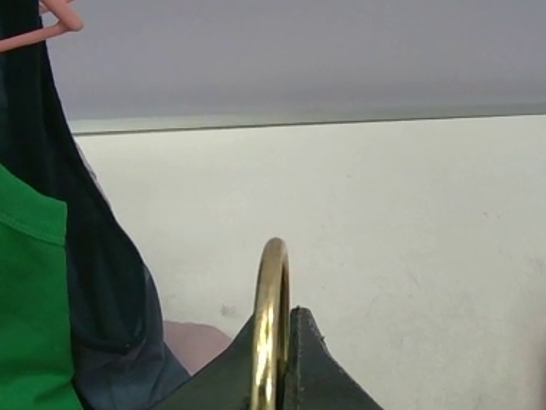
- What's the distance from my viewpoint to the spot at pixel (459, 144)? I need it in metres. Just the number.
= 0.786
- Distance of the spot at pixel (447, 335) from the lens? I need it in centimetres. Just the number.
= 60.2
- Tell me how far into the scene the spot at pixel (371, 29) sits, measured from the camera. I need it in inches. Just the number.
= 28.5
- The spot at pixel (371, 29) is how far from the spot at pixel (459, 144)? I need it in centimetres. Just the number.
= 20.2
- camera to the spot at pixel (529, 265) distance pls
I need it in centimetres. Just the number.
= 67.2
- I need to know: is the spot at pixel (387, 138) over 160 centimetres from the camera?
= No
